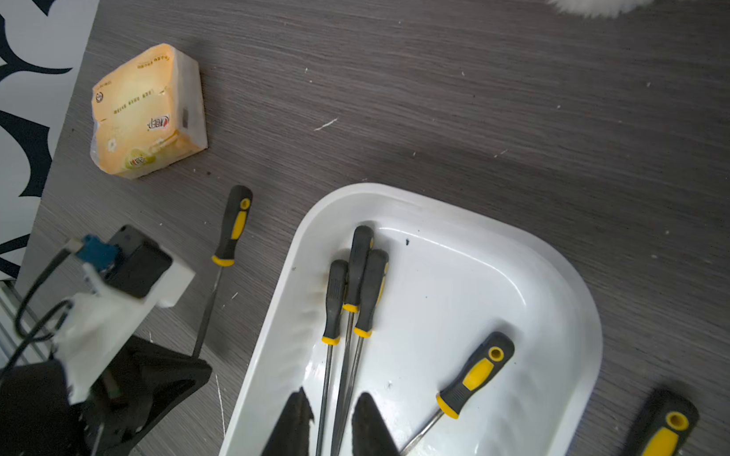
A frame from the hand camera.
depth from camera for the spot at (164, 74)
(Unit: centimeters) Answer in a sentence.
The distance from the camera to the spot at (164, 74) is 28.2 centimetres.
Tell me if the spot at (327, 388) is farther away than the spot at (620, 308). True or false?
True.
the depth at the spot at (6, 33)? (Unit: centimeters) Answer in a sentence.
The distance from the camera to the spot at (6, 33) comes out to 36.9 centimetres.
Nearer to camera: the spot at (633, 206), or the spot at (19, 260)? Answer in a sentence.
Of the two, the spot at (633, 206) and the spot at (19, 260), the one nearest the camera is the spot at (633, 206).
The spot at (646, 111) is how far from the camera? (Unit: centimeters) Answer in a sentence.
Looking through the camera, the spot at (646, 111) is about 19.6 centimetres away.
